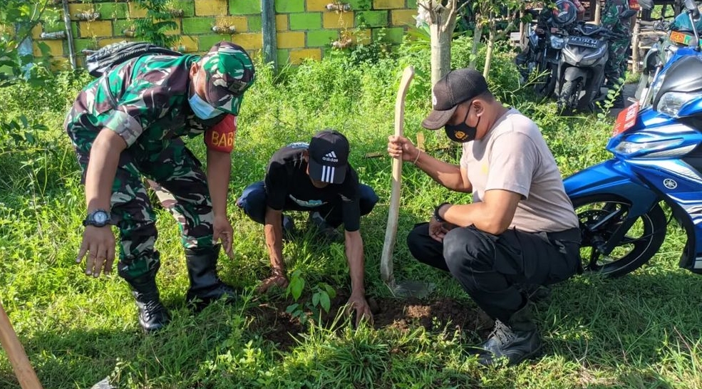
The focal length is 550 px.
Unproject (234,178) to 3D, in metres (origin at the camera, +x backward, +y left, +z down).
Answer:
(-4.38, 0.93, -0.13)

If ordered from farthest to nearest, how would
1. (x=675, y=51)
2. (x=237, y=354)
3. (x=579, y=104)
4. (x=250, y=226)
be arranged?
(x=579, y=104) > (x=250, y=226) > (x=675, y=51) > (x=237, y=354)

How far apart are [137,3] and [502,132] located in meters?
5.06

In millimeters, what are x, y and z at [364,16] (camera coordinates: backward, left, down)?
(-6914, -170, -2227)

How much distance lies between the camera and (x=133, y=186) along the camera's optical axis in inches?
104

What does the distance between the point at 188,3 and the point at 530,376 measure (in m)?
5.89

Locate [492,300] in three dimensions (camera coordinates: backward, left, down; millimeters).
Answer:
(-2607, -666, 500)

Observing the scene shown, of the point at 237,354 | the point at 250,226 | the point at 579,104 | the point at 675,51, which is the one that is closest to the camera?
the point at 237,354

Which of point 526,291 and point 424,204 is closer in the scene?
point 526,291

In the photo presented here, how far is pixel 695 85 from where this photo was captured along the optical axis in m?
2.89

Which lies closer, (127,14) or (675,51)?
(675,51)

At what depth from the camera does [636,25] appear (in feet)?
31.8

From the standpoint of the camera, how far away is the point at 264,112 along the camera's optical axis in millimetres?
5715

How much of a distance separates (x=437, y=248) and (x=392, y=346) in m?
0.59

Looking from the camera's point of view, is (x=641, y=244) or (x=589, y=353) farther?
(x=641, y=244)

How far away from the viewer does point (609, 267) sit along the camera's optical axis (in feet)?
11.2

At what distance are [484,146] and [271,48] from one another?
4.78m

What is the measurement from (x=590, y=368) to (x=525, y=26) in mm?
7540

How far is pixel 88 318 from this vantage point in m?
2.99

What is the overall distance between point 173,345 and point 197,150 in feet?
7.82

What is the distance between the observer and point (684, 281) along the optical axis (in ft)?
11.1

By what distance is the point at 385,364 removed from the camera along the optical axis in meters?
2.65

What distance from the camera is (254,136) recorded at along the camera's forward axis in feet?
16.7
